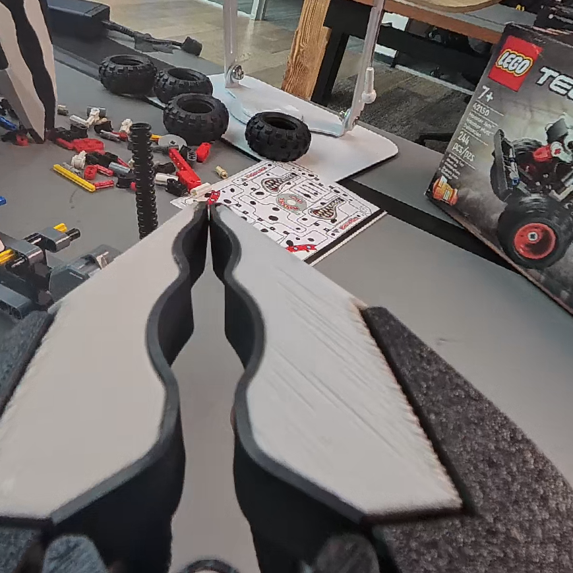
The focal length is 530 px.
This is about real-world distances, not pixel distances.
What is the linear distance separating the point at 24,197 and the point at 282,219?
0.577 feet

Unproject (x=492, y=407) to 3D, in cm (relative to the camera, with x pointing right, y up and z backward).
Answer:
(2.9, -1.7, -8.3)

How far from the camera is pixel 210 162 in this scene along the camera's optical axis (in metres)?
0.423

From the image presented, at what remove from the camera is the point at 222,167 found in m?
0.423

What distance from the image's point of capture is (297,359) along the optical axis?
3.44 inches

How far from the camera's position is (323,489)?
2.72 inches

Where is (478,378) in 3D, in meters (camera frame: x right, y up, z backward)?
(0.098, -0.047, -0.302)

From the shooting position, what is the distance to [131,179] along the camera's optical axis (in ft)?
1.176

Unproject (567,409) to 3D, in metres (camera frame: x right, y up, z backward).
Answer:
(0.141, -0.062, -0.301)

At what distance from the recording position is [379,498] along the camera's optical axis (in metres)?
0.069

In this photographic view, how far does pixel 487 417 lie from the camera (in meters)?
0.082

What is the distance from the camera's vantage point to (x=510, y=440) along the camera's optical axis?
0.079 metres

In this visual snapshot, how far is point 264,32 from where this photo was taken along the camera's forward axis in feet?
12.306
